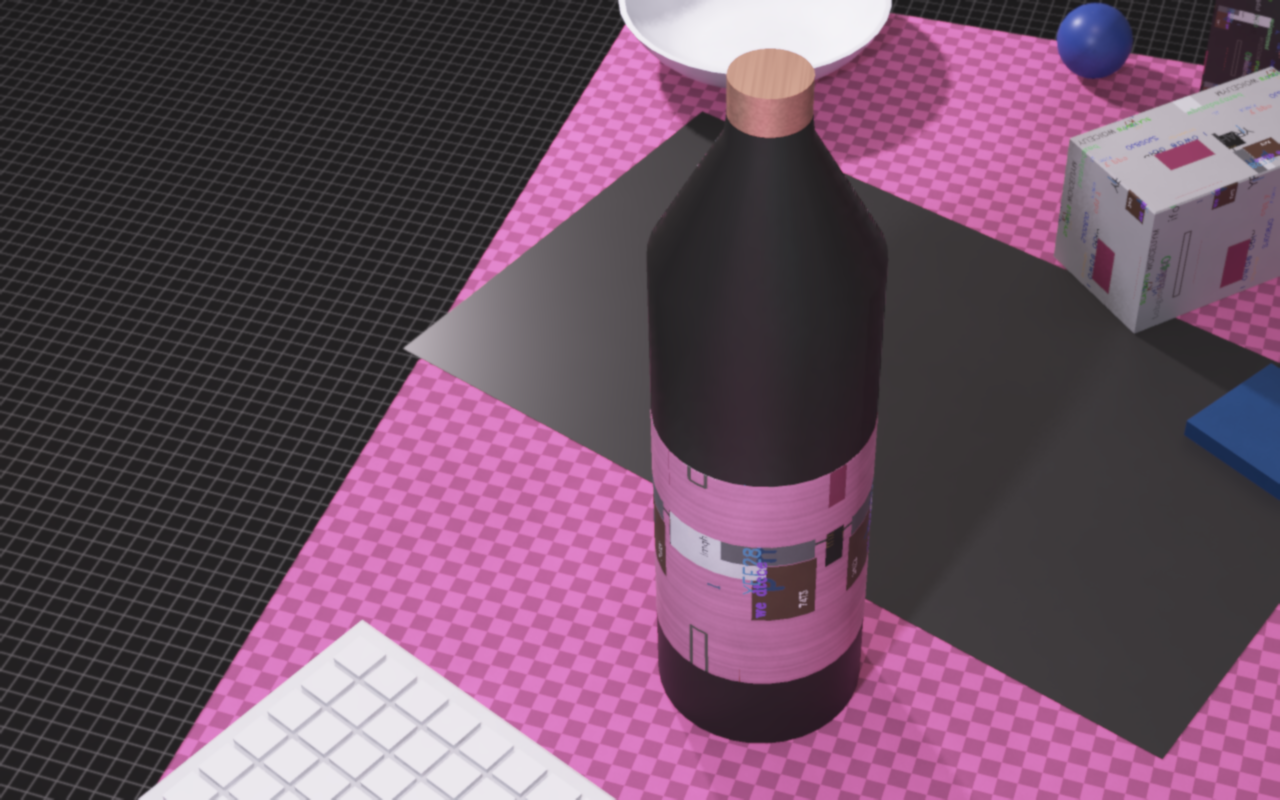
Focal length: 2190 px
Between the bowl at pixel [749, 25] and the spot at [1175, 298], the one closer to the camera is the spot at [1175, 298].
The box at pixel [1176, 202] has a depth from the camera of 105.8 cm.
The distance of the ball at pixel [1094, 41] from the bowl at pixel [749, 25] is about 20.6 cm.
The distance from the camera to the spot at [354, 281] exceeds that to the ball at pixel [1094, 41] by 133.2 cm.
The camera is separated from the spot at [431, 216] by 265.4 cm.
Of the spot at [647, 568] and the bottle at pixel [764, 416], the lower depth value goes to the bottle at pixel [764, 416].
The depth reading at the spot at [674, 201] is 79.0 cm.
